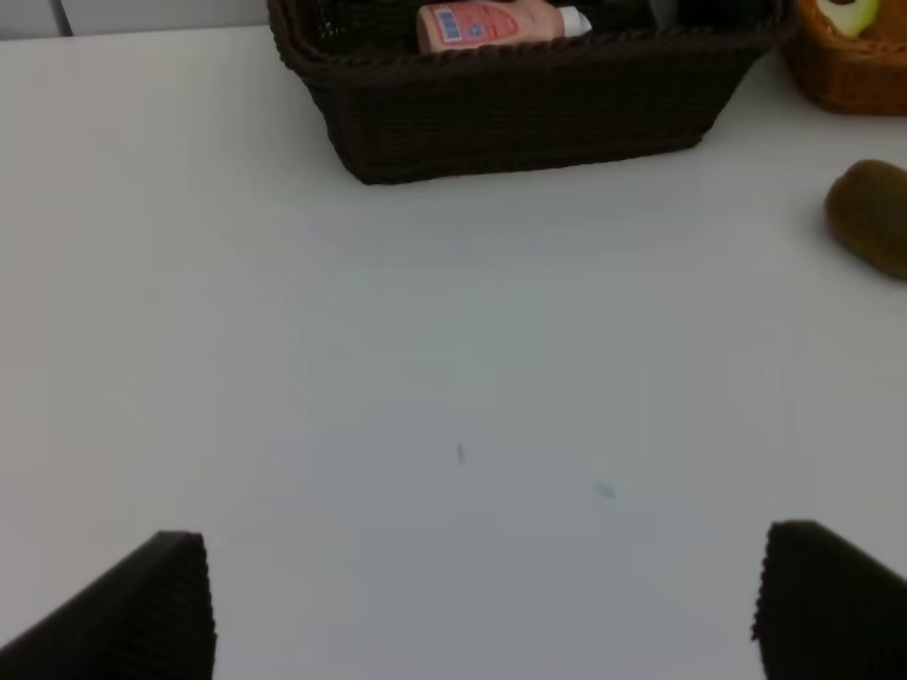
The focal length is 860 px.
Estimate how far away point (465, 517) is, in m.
0.405
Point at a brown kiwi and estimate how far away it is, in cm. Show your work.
Position in the image: (872, 216)
Edges: (865, 160), (865, 261)
Span in pixels = 261 − 160 = 101 px
Real span ≈ 5.9 cm
Depth = focal length × real span / span in pixels = 860 × 5.9 / 101 = 50.2 cm
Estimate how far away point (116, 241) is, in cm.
50.5
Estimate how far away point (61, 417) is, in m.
0.431
